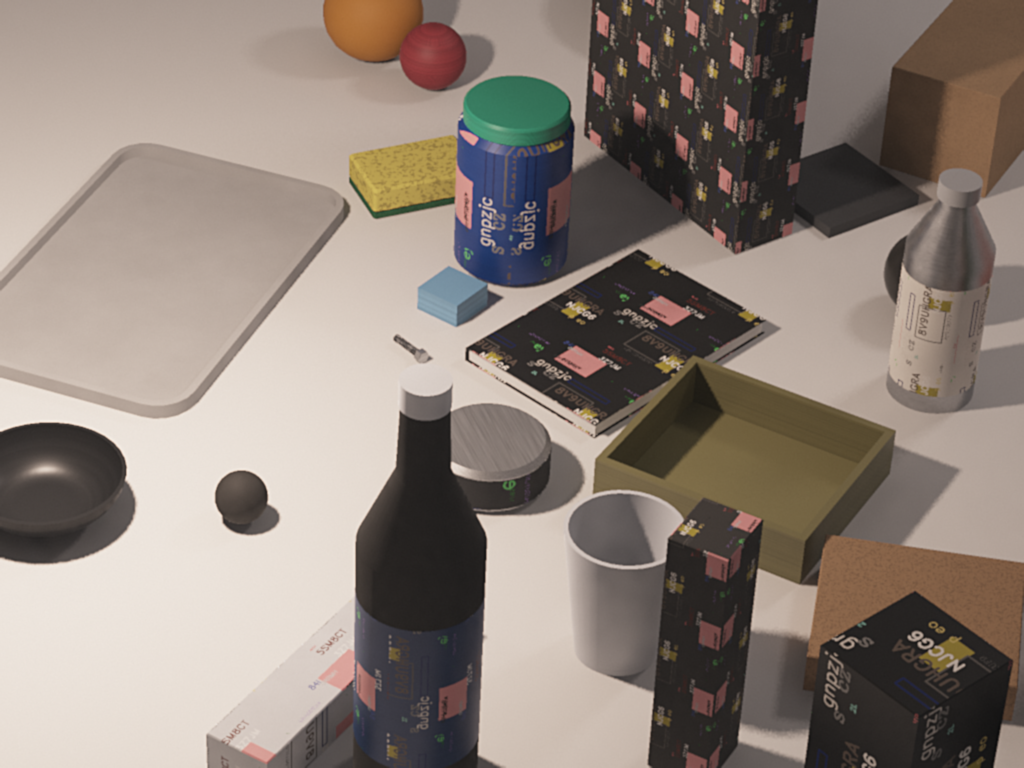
Measured point to point, the tray located at [752, 459] and pixel [61, 15] are 0.81 m apart.
Comparing how far the ball located at [433, 56] and the tray located at [752, 459] are from the camera, the nearer is the tray.
The segment joining the ball located at [433, 56] and the bowl located at [56, 478] has a length of 0.57 m.
The distance between the lens and the sponge located at [405, 176] is 2.33 m.
The estimated distance from pixel [48, 346] to the sponge located at [405, 176] is 0.33 m.
Comparing how far pixel [48, 346] and pixel [61, 15] are from the camera, the nearer is pixel [48, 346].
